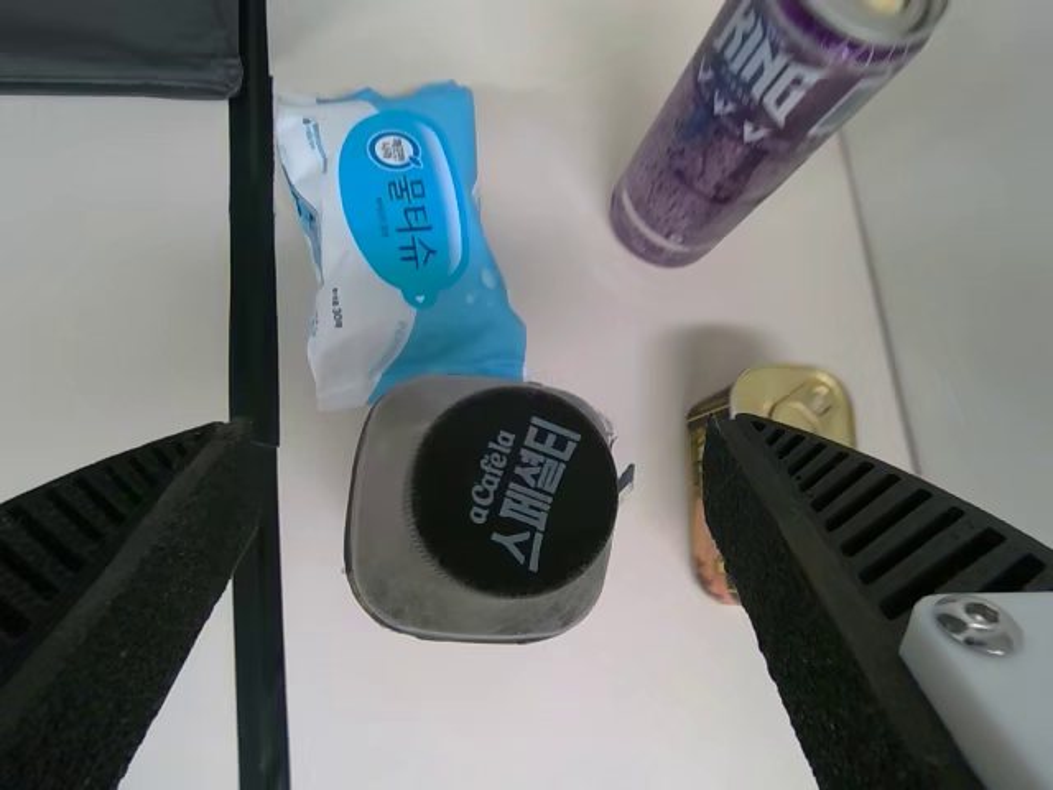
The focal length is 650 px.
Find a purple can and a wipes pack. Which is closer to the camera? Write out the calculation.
Purple can: pixel (783, 69), depth ≈ 19.3 cm
Wipes pack: pixel (412, 303), depth ≈ 23.9 cm
Compare the depths: 19.3 < 23.9
Answer: purple can
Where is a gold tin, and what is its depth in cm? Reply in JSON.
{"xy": [807, 399], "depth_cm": 26.9}
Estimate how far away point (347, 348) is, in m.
0.237
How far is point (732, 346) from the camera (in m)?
0.322
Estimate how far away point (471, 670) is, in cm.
26.5
